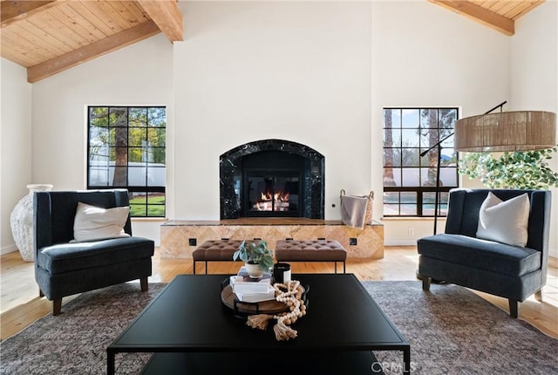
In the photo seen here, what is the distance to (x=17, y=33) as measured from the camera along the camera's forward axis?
3779 millimetres

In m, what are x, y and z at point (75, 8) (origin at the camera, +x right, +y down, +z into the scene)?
(-2.47, -2.17, 3.76)

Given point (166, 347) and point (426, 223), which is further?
point (426, 223)

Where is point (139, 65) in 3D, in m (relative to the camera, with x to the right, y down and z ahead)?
(-2.11, -1.85, 4.71)

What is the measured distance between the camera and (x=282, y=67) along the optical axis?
447 centimetres

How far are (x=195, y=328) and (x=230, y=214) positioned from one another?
313cm

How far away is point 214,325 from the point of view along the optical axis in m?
1.48

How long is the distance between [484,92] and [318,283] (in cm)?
449

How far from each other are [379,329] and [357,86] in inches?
148

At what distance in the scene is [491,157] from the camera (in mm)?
4121

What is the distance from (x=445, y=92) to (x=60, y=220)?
5.26 meters

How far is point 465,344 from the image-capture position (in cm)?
195

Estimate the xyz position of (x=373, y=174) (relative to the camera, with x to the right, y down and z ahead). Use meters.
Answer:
(1.47, -0.20, 4.82)

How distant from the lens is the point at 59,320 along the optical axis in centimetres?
229

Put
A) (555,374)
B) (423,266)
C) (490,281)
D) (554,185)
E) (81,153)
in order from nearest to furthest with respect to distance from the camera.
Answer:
(555,374) < (490,281) < (423,266) < (554,185) < (81,153)

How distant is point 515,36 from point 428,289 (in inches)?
168

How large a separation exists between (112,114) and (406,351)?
503 centimetres

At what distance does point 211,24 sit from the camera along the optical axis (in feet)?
14.6

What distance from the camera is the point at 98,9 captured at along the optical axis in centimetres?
390

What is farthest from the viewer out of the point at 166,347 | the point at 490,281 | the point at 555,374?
the point at 490,281

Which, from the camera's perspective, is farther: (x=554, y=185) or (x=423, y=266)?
(x=554, y=185)

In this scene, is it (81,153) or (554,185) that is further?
(81,153)

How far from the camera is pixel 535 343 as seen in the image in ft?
6.47
